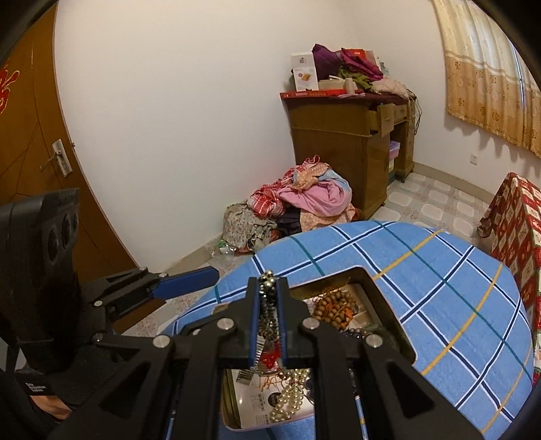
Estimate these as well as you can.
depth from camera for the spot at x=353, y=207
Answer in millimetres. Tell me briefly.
The camera is separated from the spot at x=353, y=207 by 1142 millimetres.
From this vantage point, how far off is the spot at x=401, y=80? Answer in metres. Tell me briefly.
Along the camera's viewing axis, the spot at x=401, y=80 is 1.195 metres out.
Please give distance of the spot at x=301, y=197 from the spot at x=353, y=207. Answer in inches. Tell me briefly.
Straight-line distance, the spot at x=301, y=197 to the spot at x=353, y=207: 12.8 inches.
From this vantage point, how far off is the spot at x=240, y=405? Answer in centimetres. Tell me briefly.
The spot at x=240, y=405 lies at roughly 16.7 centimetres from the camera.
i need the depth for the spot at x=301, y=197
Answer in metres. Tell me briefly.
Along the camera's viewing axis, the spot at x=301, y=197 is 1.126 metres out.
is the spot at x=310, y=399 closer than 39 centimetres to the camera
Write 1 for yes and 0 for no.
1
